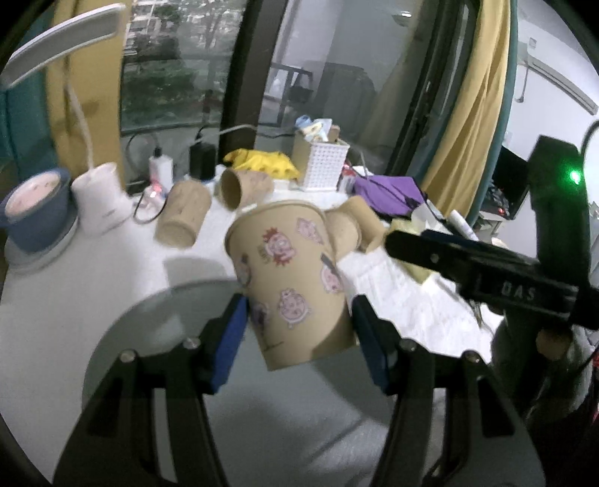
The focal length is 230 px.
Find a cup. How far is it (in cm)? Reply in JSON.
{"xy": [288, 285], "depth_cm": 10.5}
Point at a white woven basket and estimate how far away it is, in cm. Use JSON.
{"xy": [322, 165], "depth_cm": 46.7}
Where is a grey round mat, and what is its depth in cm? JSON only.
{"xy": [157, 337], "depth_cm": 18.6}
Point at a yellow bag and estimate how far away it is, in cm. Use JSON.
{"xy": [261, 163], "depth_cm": 42.4}
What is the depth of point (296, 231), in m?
0.115
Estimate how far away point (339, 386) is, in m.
0.194
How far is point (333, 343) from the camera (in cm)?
9.8
